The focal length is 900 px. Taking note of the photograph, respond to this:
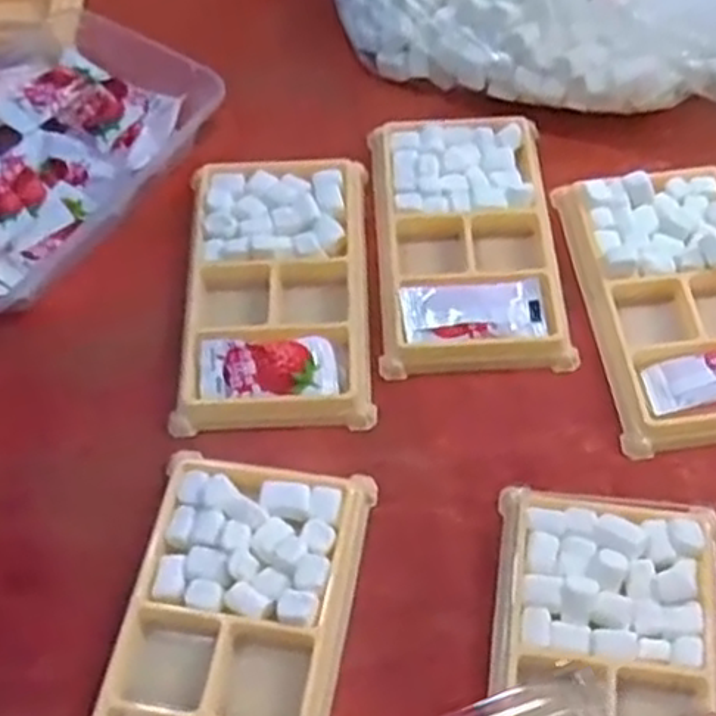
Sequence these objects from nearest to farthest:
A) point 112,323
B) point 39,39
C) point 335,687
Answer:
point 335,687 < point 112,323 < point 39,39

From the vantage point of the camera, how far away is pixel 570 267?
39.5 cm

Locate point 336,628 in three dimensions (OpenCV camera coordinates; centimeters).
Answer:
(-0.7, 9.4, 31.0)

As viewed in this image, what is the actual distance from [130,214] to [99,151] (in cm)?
3.4

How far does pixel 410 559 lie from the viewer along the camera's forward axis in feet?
1.068

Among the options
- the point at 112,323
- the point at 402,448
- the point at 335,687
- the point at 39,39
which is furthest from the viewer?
the point at 39,39

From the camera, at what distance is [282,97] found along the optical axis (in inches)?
18.17

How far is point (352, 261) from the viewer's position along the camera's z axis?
1.279 feet

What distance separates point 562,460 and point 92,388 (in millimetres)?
192

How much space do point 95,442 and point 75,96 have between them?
0.178m

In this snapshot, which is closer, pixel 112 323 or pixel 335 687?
pixel 335 687

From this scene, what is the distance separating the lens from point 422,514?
13.18 inches

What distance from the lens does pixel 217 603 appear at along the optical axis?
0.313 meters

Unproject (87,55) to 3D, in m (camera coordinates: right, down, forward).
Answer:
(-0.134, -0.150, 0.470)

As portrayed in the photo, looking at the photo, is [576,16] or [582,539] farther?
[576,16]

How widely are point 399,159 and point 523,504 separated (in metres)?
0.176

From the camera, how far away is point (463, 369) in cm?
37.0

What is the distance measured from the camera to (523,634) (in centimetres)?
30.0

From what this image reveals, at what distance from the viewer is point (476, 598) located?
1.033ft

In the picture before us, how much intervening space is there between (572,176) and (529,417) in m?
0.137

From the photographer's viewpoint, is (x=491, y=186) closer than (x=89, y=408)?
No

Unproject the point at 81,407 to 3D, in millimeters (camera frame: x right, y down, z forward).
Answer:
(-111, 20, 372)
